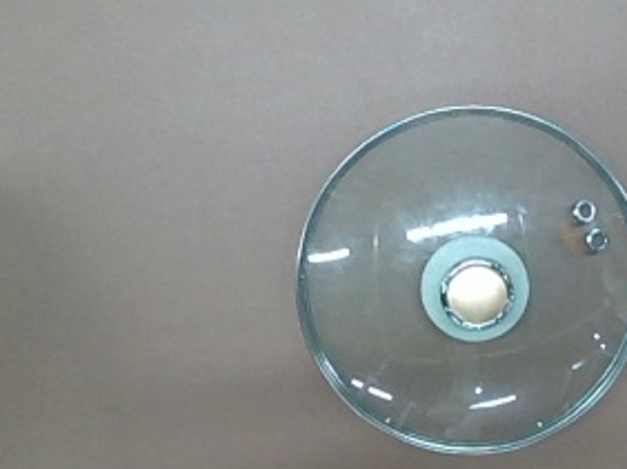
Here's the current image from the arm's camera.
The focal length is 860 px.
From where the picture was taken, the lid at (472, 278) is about 21.6in away.
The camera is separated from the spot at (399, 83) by 22.7in.
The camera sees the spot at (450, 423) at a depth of 23.3in.
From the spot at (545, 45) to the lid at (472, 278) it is 6.4in.
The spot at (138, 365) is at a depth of 24.2in.
